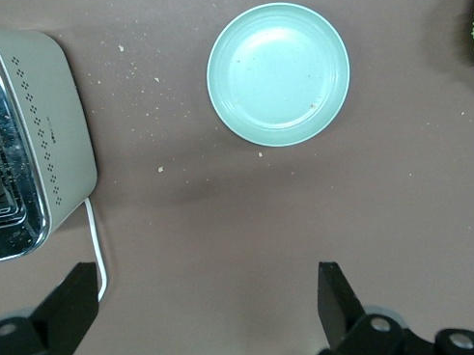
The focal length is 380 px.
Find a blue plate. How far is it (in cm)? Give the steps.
Location: (278, 78)
Opposite edges: (278, 3), (278, 146)
Size in the image = 146 - 3 = 143 px
Physical size: about 19.9 cm
Distance from the camera = focal length * physical size / size in the image = 380 * 19.9 / 143 = 52.9 cm
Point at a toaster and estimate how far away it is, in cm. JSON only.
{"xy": [8, 146], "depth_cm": 36.6}
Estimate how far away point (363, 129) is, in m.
0.56
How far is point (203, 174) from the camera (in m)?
0.57
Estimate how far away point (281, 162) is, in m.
0.57
